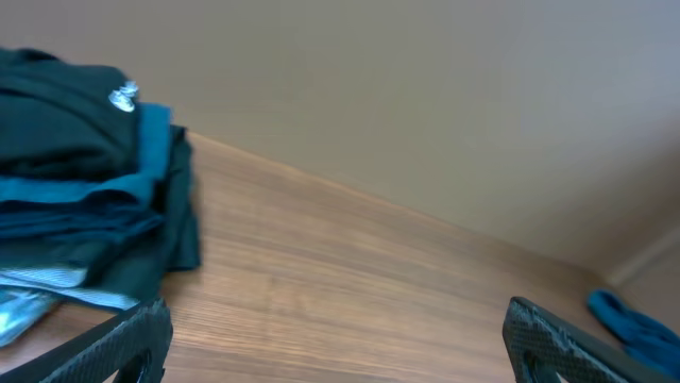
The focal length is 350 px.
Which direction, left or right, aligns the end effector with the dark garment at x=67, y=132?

With the gripper as reference, the dark garment at x=67, y=132 sits to the left.

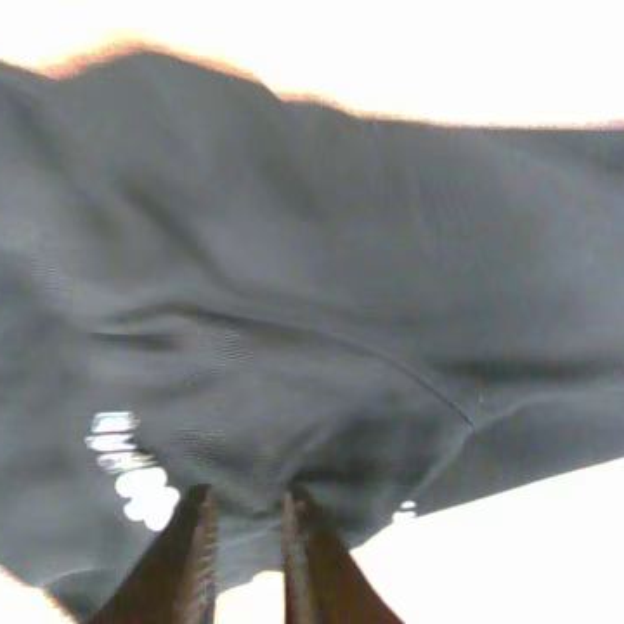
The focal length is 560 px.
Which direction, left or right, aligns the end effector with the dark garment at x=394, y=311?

With the gripper as reference, the dark garment at x=394, y=311 sits to the right.

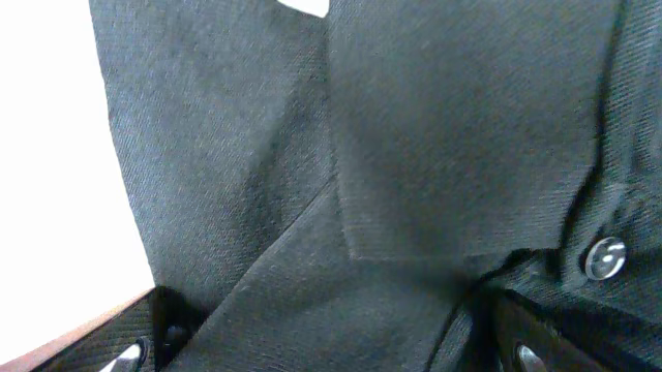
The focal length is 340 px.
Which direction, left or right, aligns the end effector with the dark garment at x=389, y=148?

With the gripper as reference, the dark garment sits to the right.

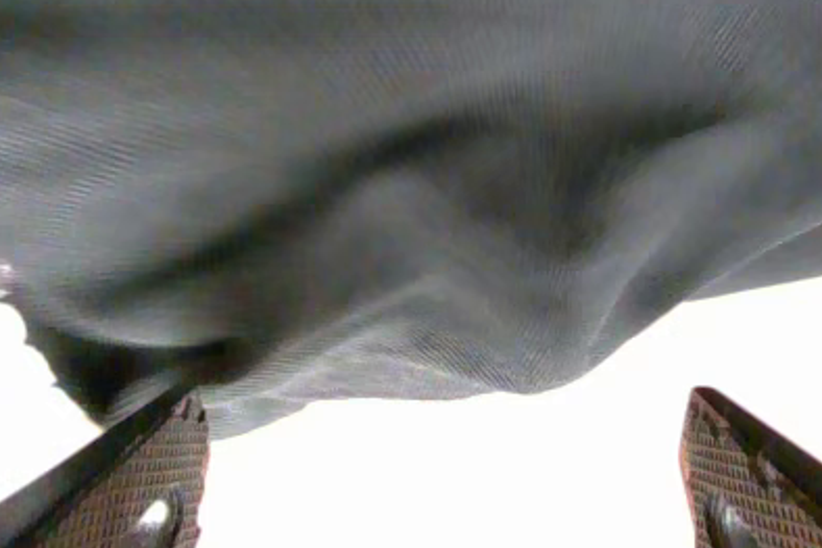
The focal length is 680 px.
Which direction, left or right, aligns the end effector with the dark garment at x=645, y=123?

With the gripper as reference, the dark garment sits to the right.

